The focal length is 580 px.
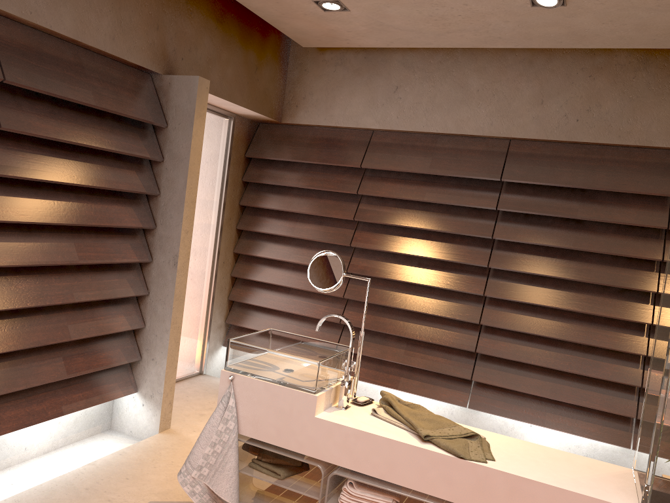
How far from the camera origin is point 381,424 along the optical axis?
2137 millimetres

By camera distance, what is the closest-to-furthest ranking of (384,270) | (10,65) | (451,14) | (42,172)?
(10,65)
(42,172)
(451,14)
(384,270)

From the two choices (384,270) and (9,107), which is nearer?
(9,107)

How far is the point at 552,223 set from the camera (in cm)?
370

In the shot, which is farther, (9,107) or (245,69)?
(245,69)

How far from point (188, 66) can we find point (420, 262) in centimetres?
197

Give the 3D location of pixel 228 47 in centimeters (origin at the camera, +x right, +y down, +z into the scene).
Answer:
(-69, -132, 375)

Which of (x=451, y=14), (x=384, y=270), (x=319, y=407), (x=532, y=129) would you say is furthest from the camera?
(x=384, y=270)

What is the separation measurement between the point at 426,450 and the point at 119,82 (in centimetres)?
234

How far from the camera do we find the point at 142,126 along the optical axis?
126 inches

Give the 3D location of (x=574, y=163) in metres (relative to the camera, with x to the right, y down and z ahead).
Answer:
(1.50, -0.55, 3.65)

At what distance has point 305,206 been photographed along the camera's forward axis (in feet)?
14.3

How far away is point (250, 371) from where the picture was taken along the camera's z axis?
2244mm

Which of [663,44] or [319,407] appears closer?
[319,407]

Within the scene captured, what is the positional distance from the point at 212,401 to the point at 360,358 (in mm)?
1874

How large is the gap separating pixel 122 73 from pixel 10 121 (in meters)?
0.79

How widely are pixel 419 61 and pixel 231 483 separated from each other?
3.03m

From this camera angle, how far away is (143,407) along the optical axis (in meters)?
3.32

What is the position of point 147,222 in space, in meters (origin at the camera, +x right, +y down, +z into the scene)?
(-1.04, -0.16, 3.22)

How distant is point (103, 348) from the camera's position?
122 inches

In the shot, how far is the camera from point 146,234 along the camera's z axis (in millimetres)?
3304

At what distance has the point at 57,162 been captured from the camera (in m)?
2.67

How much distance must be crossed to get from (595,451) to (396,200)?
2.09 m
